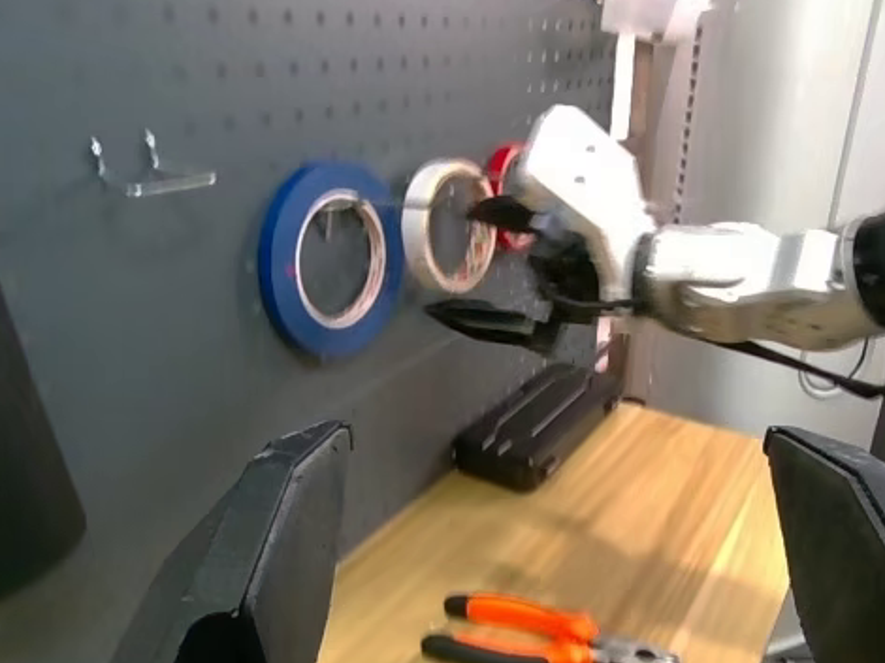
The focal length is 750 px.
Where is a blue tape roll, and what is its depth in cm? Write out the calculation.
Pixel: (332, 338)
Edge pixels: (331, 162), (331, 356)
Size in the image = 356 - 162 = 194 px
Physical size ≈ 11.4 cm
Depth = focal length × physical size / size in the image = 750 × 11.4 / 194 = 44.1 cm
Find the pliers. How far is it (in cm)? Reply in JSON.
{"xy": [579, 648], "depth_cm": 44.8}
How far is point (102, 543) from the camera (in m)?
0.36
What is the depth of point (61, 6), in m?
0.29
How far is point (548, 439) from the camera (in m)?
0.64
